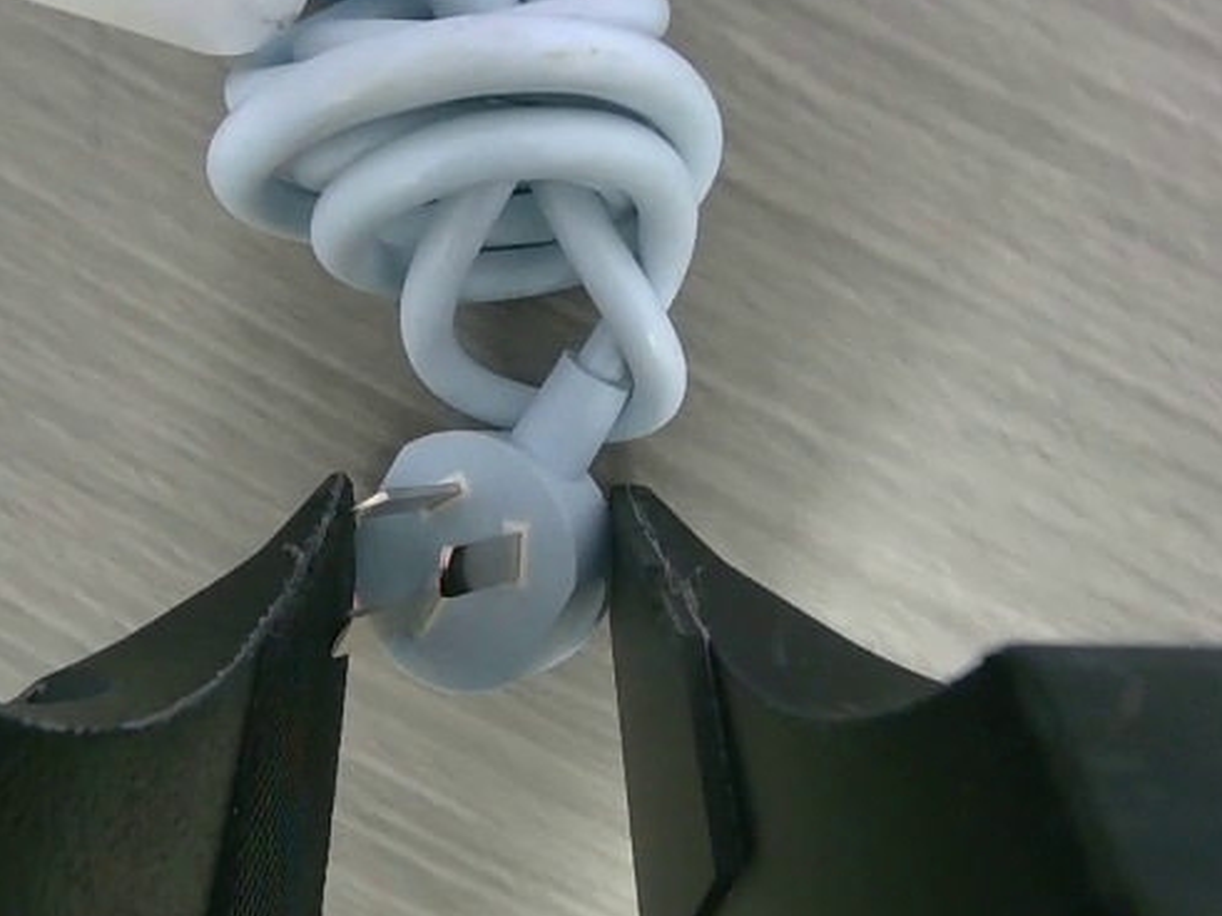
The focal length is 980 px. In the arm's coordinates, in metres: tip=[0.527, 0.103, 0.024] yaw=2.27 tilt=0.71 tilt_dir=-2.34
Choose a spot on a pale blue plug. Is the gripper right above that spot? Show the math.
Pale blue plug: pixel (494, 591)
Spot straight below the gripper: (493, 503)
Error right in the picture ~ 0.002 m
Error up in the picture ~ -0.006 m
Picture right, in the arm's axes = (cos(yaw), sin(yaw)) = (cos(2.27), sin(2.27)) = (-0.644, 0.765)
Picture up, in the arm's axes = (-sin(yaw), cos(yaw)) = (-0.765, -0.644)
Move = error right * picture right + error up * picture up = 0.002 * (-0.644, 0.765) + (-0.006) * (-0.765, -0.644) = (0.003, 0.005) m
Goal = tip + move = (0.527, 0.103) + (0.003, 0.005) = (0.530, 0.108) m
Length of the move = sqrt(0.003**2 + 0.005**2) = 0.006 m
Lined up (within 0.02 m)? 0.006 < 0.02, so yes
